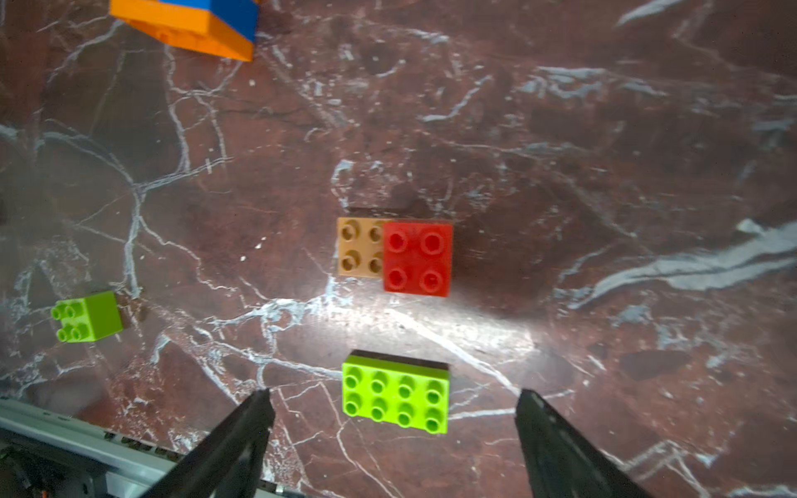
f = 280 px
Q1. In the OpenGL convention, where the camera looks down the negative z axis, which object has a z value nearer to zero, the red brick near 416,258 or the small green brick near 86,316?
A1. the red brick

Q2. Which would be the incorrect pick if the instruction was 'take the one on the right in this view', the long green brick near 397,399 or the small green brick near 86,316?
A2. the small green brick

Q3. If objects were handed over in order from the top of the image to the bottom, which of the tan brick near 356,246 or the long green brick near 397,399 would be handed over first?
A3. the tan brick

Q4. If the gripper moved sideways into the small green brick near 86,316, which side of the gripper, left or right, would trail behind the contact, as the camera sees it?
A4. right

Q5. Does the red brick near 416,258 fall short of being as far from the camera as the small green brick near 86,316?
A5. yes

